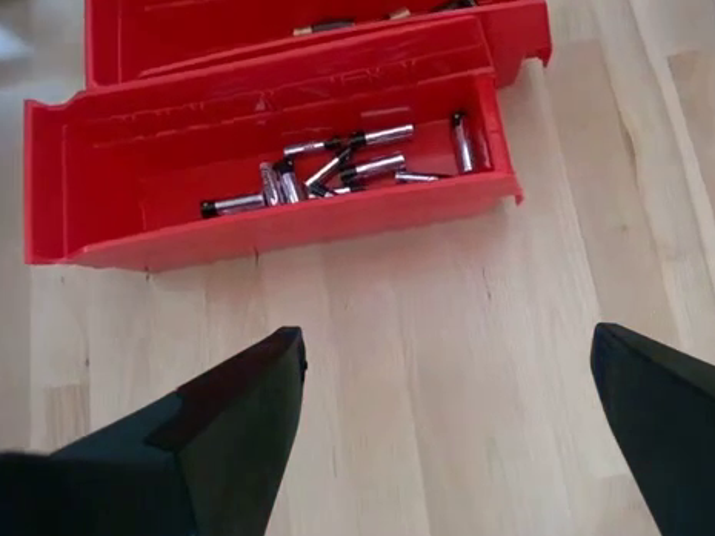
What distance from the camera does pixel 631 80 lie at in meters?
0.365

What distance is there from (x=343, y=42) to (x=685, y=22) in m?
0.279

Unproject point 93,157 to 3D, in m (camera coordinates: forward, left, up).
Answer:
(0.359, 0.179, 0.076)

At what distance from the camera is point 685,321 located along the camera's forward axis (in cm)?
32.4

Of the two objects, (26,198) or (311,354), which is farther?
(311,354)

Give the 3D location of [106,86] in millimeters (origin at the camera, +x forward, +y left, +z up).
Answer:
(318, 151, 110)

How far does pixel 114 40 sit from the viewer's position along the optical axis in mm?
349

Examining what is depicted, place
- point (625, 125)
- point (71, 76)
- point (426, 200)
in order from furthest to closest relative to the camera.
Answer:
1. point (71, 76)
2. point (625, 125)
3. point (426, 200)

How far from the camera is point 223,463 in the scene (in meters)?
0.071

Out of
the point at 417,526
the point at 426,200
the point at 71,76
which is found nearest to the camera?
the point at 426,200

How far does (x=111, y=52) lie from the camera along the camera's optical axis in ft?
1.130

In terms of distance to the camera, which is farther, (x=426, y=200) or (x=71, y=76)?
(x=71, y=76)

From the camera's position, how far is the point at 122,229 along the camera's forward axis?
1.245 ft

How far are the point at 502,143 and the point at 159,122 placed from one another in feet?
0.754

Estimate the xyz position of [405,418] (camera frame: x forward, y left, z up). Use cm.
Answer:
(34.4, -3.4, -10.4)

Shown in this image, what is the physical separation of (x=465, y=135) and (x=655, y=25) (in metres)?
0.180

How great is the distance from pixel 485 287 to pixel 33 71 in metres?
0.433

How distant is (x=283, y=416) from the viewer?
0.093 m

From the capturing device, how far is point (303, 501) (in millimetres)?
345

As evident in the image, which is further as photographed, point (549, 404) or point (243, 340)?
point (243, 340)

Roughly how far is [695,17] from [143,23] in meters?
0.420

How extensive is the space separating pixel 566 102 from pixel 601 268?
132 millimetres

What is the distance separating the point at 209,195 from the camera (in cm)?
40.1
